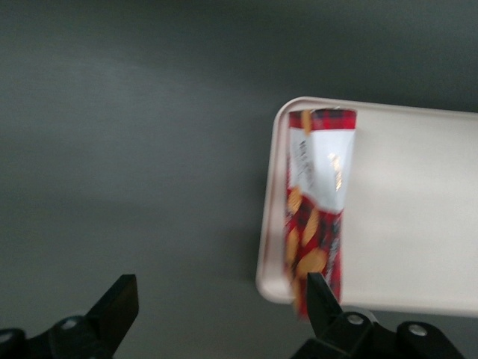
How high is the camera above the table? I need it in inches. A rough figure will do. 14 in
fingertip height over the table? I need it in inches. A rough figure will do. 9 in
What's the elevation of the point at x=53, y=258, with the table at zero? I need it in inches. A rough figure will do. 0 in
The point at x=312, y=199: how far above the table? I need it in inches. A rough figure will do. 4 in
